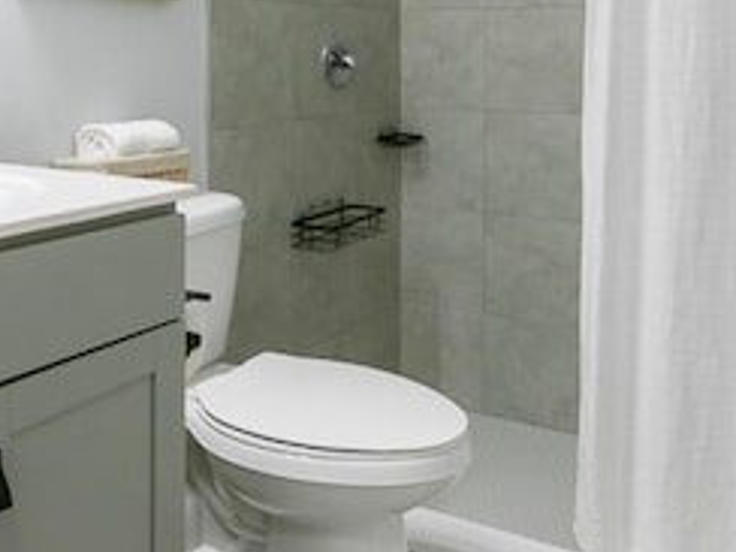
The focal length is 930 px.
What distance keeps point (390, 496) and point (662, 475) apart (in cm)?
61

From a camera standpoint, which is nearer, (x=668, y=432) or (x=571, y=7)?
(x=668, y=432)

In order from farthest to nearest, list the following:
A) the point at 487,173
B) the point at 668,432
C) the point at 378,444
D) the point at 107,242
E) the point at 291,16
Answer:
the point at 487,173 > the point at 291,16 > the point at 668,432 > the point at 378,444 > the point at 107,242

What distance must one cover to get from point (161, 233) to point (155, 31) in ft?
2.69

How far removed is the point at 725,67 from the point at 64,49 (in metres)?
1.21

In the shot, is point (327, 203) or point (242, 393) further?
point (327, 203)

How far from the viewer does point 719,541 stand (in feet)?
5.95

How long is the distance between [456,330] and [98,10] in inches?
57.1

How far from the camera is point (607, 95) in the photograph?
1.75 meters

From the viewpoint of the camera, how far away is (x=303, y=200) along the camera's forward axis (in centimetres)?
232

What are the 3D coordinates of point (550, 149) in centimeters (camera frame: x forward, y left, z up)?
(252, -50, 35)

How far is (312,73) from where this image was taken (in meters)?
2.30

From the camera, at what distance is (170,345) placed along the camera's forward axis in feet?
4.04

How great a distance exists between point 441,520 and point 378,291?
0.78 m

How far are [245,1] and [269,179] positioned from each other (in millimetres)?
420

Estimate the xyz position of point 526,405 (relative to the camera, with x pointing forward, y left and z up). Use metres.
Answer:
(2.70, -0.45, -0.35)

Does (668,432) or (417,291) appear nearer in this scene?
(668,432)

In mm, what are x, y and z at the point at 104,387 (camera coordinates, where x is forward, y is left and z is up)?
(1130, 315, -128)

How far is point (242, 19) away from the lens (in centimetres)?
205

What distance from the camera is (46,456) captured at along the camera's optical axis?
1073 millimetres

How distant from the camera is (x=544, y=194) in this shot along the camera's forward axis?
255 centimetres

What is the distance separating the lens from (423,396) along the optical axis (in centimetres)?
167

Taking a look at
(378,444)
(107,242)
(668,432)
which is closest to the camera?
(107,242)
